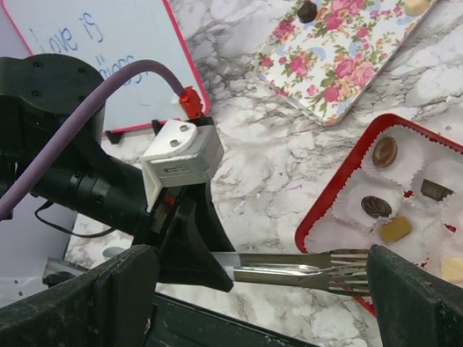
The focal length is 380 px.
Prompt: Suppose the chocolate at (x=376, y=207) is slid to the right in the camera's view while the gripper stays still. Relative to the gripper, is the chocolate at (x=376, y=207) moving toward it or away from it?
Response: away from it

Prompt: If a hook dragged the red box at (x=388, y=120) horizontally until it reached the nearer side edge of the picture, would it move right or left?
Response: right

